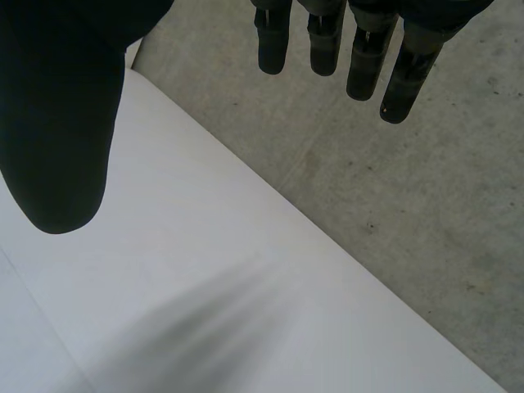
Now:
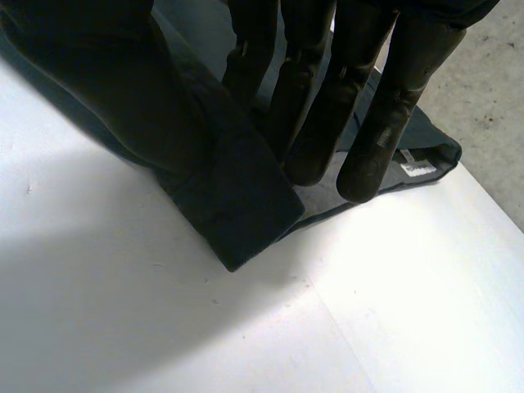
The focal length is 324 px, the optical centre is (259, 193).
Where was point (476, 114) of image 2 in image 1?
[359, 222]
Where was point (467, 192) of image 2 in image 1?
[368, 304]
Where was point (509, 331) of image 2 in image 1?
out of view
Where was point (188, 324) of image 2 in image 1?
out of view
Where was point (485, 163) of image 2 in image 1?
[377, 261]
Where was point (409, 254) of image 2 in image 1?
out of view
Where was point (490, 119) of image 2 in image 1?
[371, 225]
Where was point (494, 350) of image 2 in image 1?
out of view
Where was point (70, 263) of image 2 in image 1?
out of view
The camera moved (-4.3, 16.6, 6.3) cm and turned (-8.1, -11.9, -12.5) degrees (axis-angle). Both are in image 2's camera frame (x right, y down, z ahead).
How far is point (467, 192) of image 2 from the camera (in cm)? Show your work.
In image 1: (368, 304)
Lens distortion: small
Without the rotation = (368, 304) rotated by (8.1, 11.9, 12.5) degrees = (418, 291)
Parallax in y = 291 - 192 = 99 px
Pixels from centre = 291 - 193 = 98 px
Depth = (focal length × move down - pixels from centre × move ahead) / parallax = (324 × 16.6 - 98 × 6.3) / 99 = (5378.4 - 617.4) / 99 = 4761 / 99 = 48.1 cm
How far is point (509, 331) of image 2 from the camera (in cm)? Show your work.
In image 1: out of view, so can't triangulate
Depth ≈ 32.4 cm
